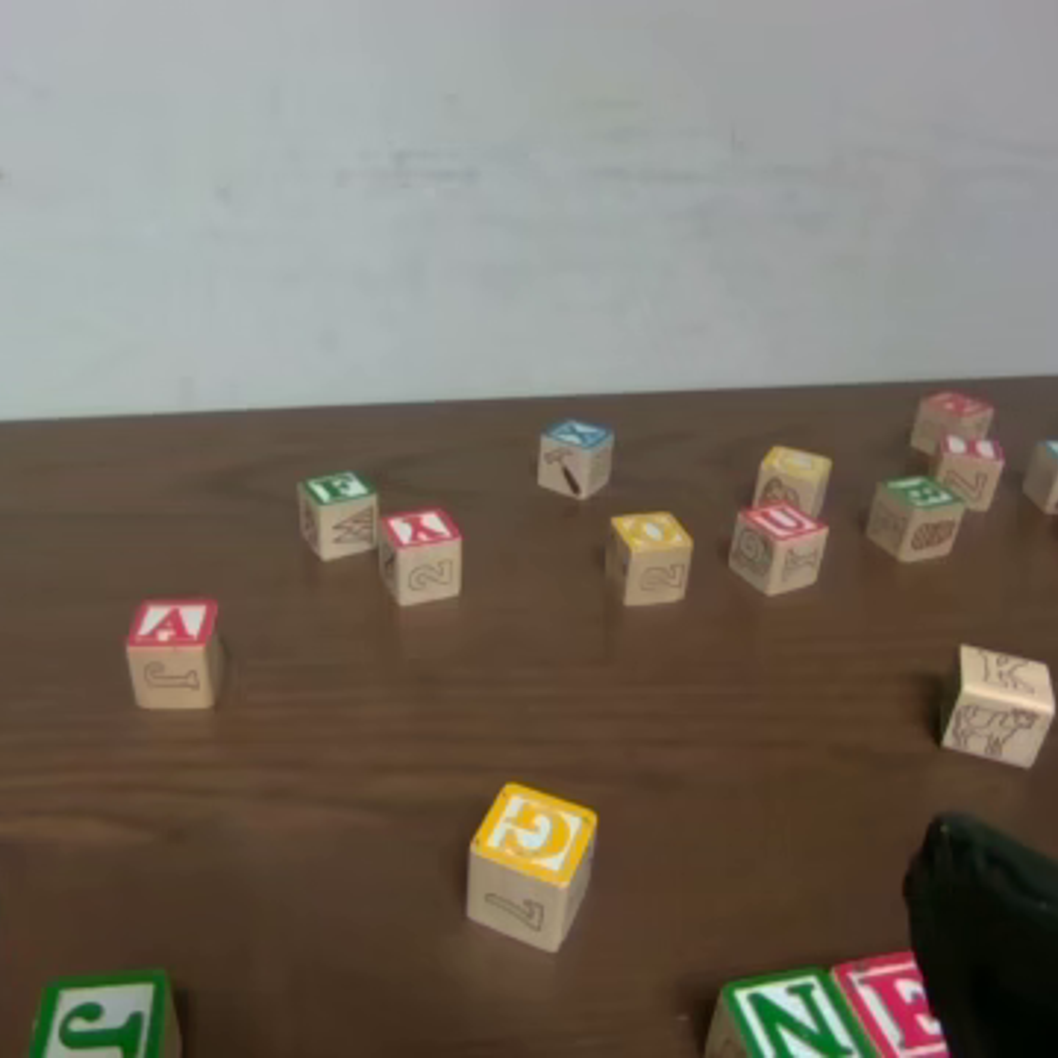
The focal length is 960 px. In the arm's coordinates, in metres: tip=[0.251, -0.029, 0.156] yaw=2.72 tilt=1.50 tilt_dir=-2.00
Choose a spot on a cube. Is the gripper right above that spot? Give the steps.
Cube: pixel (1000, 715)
Where the gripper would land: below the picture
Error right in the picture ≈ 0.203 m
Error up in the picture ≈ 0.194 m
Picture right, in the arm's axes = (cos(yaw), sin(yaw)) = (cos(2.72), sin(2.72)) = (-0.912, 0.409)
Picture up, in the arm's axes = (-sin(yaw), cos(yaw)) = (-0.409, -0.912)
Move = error right · picture right + error up · picture up = 0.203 · (-0.912, 0.409) + 0.194 · (-0.409, -0.912) = (-0.264, -0.094) m
Target = tip + move = (0.251, -0.029) + (-0.264, -0.094) = (-0.013, -0.123) m
Length of the move = √((-0.264)² + (-0.094)²) = 0.280 m
Lined up (within 0.02 m)? 0.280 ≥ 0.02, so no
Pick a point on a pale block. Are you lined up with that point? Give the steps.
Pale block: pixel (777, 548)
Where the gripper would land: below the picture
Error right in the picture ≈ 0.155 m
Error up in the picture ≈ 0.301 m
Picture right, in the arm's axes = (cos(yaw), sin(yaw)) = (cos(2.72), sin(2.72)) = (-0.912, 0.409)
Picture up, in the arm's axes = (-sin(yaw), cos(yaw)) = (-0.409, -0.912)
Move = error right · picture right + error up · picture up = 0.155 · (-0.912, 0.409) + 0.301 · (-0.409, -0.912) = (-0.264, -0.211) m
Target = tip + move = (0.251, -0.029) + (-0.264, -0.211) = (-0.013, -0.240) m
Length of the move = √((-0.264)² + (-0.211)²) = 0.338 m
Lined up (within 0.02 m)? 0.338 ≥ 0.02, so no
